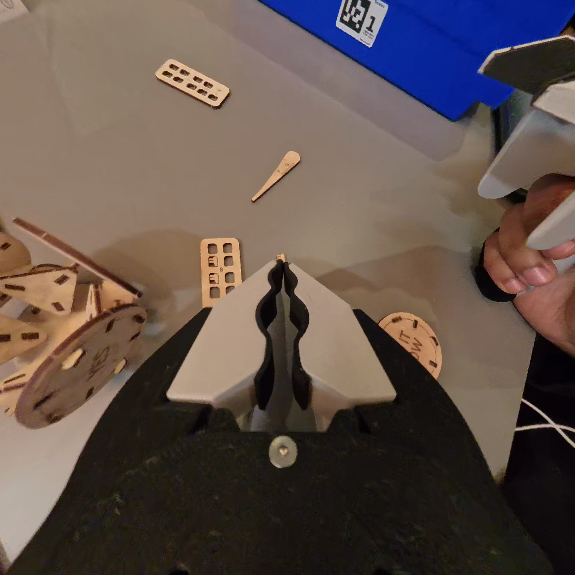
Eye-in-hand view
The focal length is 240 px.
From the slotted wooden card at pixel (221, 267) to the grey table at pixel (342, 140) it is 16.0 cm.
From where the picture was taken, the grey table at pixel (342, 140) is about 21.4 cm away.
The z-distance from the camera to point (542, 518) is 14.6 cm.
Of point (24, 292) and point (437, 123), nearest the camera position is point (24, 292).
